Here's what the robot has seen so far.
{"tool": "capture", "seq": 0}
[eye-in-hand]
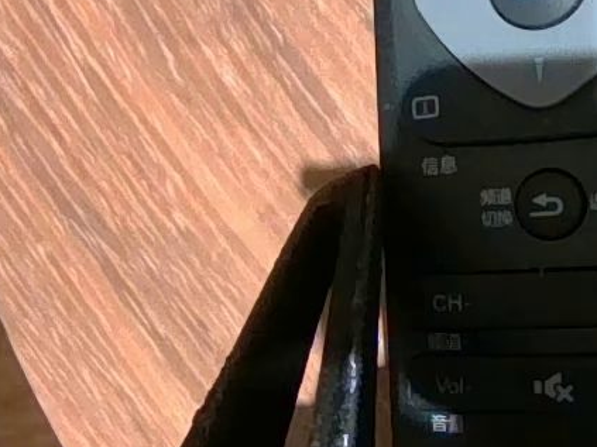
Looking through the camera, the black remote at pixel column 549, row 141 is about 8.7 cm away.
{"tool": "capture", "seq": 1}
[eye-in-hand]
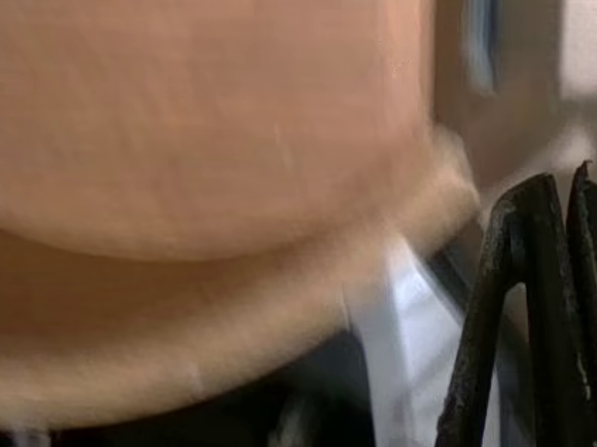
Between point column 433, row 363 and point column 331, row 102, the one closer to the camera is point column 331, row 102.
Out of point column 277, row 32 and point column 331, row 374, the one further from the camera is point column 331, row 374.
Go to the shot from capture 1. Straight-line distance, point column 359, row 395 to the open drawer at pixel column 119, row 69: 36.2 cm.
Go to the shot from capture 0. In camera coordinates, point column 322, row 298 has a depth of 8.7 cm.
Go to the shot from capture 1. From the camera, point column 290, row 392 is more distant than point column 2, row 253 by 31.2 cm.
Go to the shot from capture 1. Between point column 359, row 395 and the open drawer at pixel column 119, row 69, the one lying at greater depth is point column 359, row 395.
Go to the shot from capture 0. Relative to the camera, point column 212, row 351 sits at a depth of 16.4 cm.
